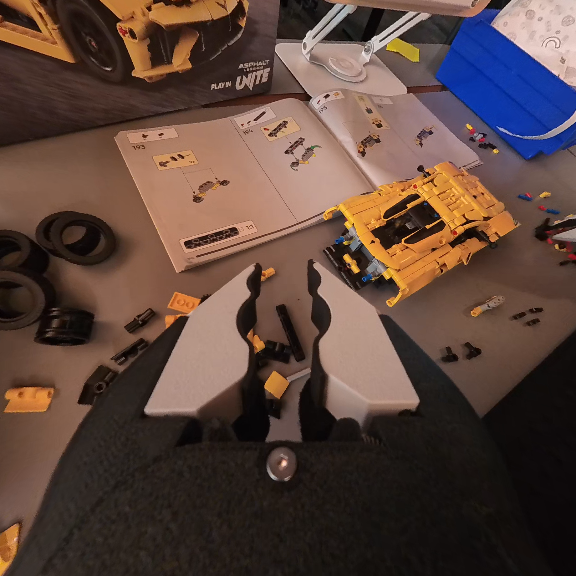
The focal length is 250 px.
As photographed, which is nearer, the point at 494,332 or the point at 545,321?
the point at 494,332

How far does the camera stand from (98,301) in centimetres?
21.3

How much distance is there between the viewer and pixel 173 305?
22.3cm

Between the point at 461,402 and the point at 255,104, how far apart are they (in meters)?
0.438

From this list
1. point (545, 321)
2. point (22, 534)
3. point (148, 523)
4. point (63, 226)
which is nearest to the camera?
point (148, 523)

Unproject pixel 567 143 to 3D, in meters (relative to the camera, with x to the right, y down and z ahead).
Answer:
(0.486, -0.252, 0.442)

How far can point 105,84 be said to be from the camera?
10.26 inches

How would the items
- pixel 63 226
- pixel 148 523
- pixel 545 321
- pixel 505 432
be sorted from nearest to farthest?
pixel 148 523 < pixel 63 226 < pixel 505 432 < pixel 545 321

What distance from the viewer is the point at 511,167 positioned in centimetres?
45.5

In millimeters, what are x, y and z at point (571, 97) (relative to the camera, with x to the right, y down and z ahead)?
(439, -296, 392)

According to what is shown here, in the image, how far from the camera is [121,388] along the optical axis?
2.67 inches

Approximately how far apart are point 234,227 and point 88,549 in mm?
253

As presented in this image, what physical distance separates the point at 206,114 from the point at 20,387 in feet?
1.152

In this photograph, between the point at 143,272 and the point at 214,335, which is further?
the point at 143,272

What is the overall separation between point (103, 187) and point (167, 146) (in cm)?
8.7

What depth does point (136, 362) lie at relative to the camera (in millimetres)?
76

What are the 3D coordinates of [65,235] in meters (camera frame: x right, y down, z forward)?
(-0.202, -0.048, 0.229)

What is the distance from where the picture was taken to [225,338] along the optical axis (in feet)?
0.275

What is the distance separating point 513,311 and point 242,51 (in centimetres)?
46.7

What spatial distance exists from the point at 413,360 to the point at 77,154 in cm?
36.4

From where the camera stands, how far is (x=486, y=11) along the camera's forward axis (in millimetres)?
478

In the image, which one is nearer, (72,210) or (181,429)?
(181,429)

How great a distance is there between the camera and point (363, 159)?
1.135 ft
